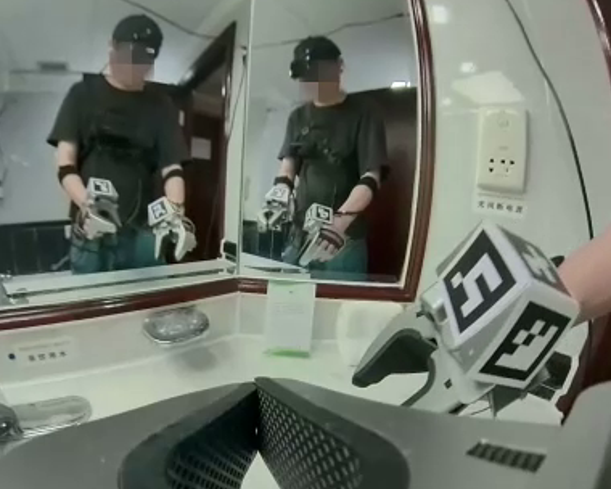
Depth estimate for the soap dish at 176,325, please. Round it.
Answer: 34 centimetres.
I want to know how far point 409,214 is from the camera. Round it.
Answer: 50 centimetres.
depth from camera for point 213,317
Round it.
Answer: 44 centimetres.
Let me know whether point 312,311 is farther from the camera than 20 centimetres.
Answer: Yes.
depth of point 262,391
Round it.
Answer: 9 centimetres.
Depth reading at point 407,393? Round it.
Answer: 37 centimetres.
